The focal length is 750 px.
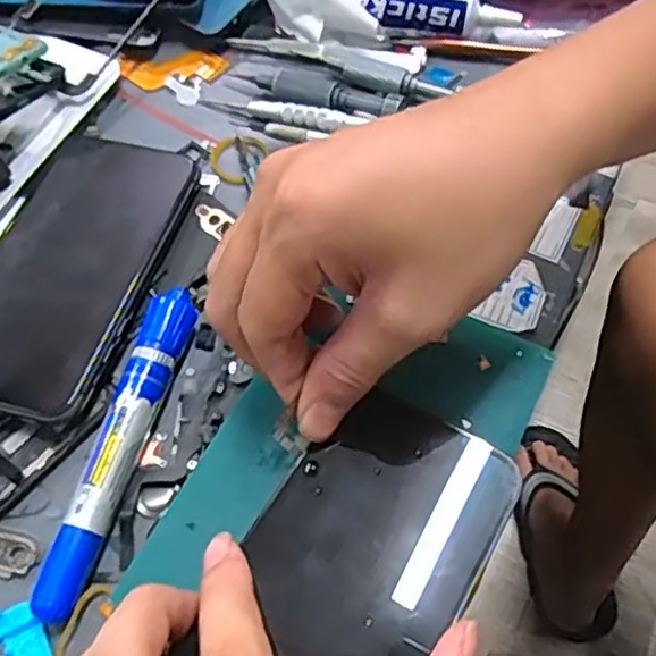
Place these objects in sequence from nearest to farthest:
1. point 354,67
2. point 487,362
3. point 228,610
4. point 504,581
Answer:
point 228,610 < point 487,362 < point 354,67 < point 504,581

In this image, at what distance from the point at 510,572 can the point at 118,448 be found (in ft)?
2.632

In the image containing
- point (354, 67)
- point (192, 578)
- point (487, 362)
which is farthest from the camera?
point (354, 67)

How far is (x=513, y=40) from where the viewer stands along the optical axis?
43.0 cm

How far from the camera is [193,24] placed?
42.0 centimetres

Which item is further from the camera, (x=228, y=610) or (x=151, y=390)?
(x=151, y=390)

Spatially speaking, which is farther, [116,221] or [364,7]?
[364,7]

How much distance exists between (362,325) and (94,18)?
28.7 cm

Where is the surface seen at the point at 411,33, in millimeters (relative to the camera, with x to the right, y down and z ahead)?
(48, -168, 419)

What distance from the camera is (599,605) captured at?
89.1 cm

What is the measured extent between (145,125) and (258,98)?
0.207 ft

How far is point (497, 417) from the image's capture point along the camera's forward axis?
0.301 meters

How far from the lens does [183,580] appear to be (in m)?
0.268

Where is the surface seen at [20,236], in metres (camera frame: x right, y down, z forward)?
(-0.143, -0.043, 0.354)

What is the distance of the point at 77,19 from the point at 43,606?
12.40 inches

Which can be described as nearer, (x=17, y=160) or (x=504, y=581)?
(x=17, y=160)

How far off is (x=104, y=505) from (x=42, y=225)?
13.9 cm

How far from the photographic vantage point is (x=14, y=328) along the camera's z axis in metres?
0.324

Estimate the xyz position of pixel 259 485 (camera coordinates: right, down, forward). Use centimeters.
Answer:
(-2.6, 5.9, 28.7)

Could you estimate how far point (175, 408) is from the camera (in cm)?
32.2

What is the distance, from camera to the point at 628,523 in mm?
883

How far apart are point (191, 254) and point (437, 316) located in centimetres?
15.7

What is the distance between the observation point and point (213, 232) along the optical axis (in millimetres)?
360
